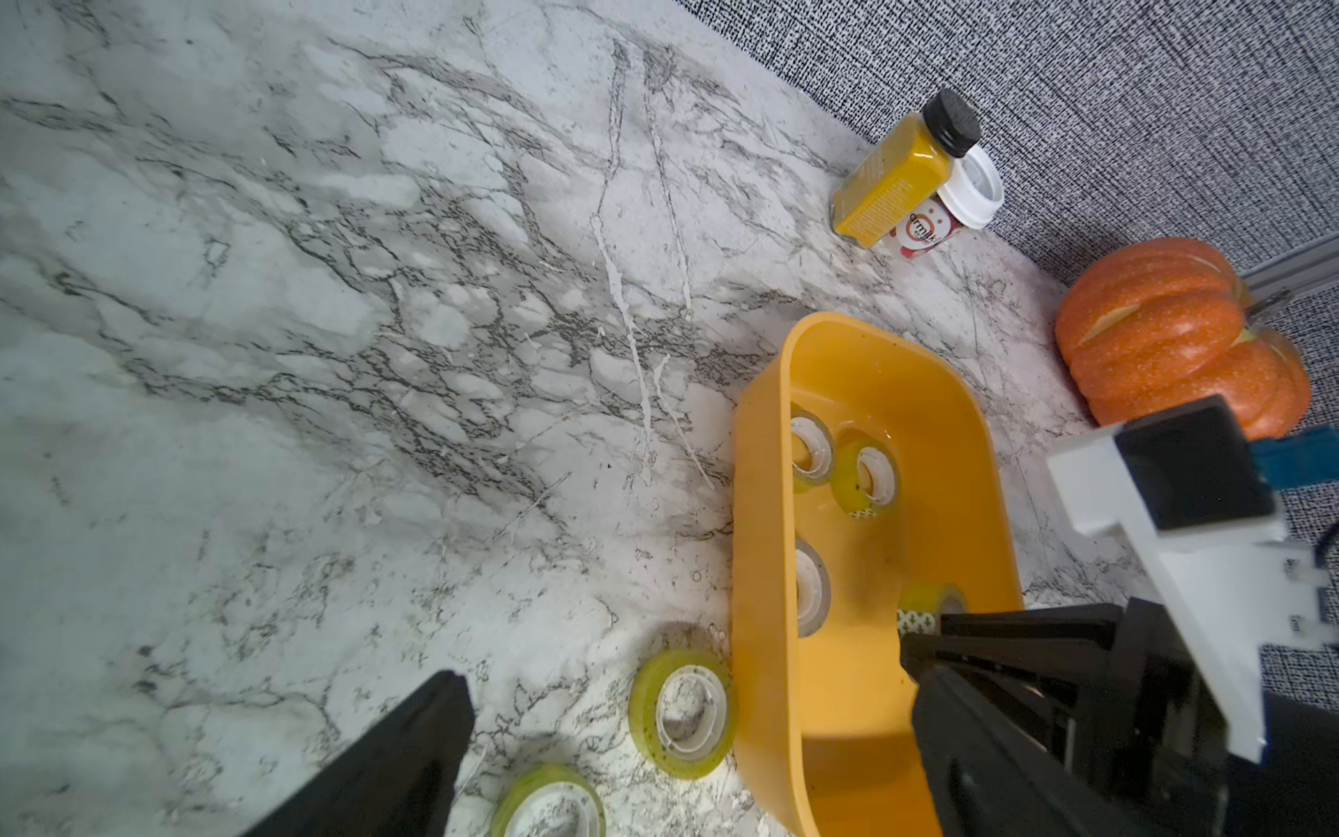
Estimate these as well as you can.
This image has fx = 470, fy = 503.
* **the roll width, estimated:** 1.9 in.
